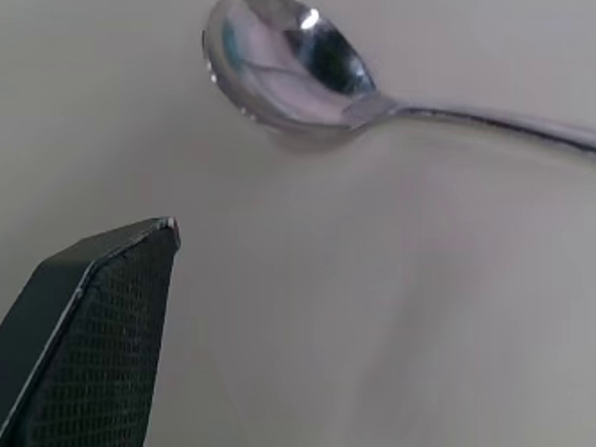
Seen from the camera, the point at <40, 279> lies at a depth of 7 centimeters.
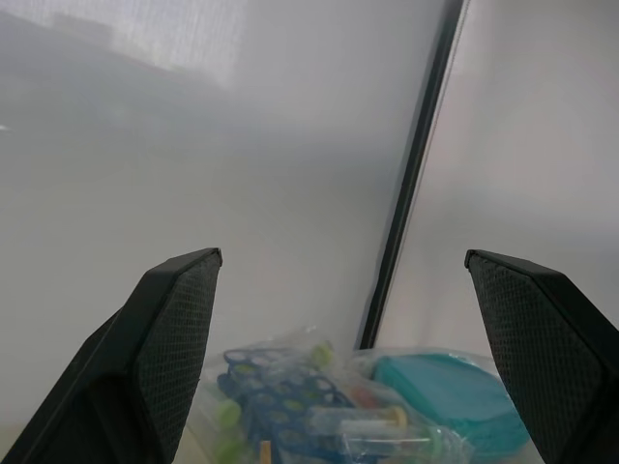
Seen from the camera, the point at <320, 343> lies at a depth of 59 centimeters.
